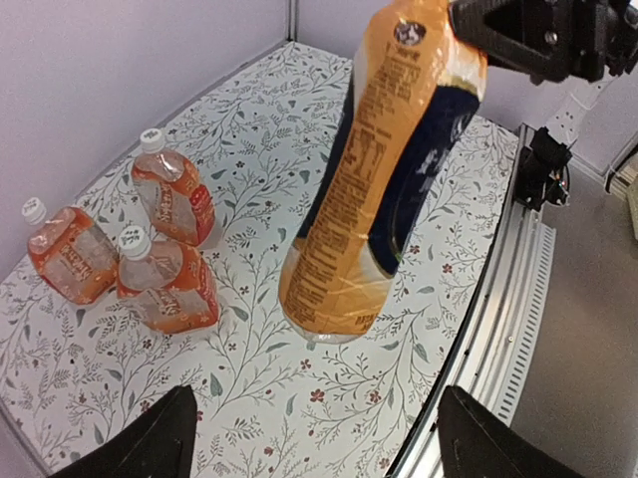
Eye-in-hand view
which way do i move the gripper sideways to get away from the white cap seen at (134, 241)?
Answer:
right
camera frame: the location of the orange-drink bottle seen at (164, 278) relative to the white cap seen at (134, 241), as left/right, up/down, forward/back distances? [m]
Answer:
0.017 right / 0.039 down / 0.034 forward
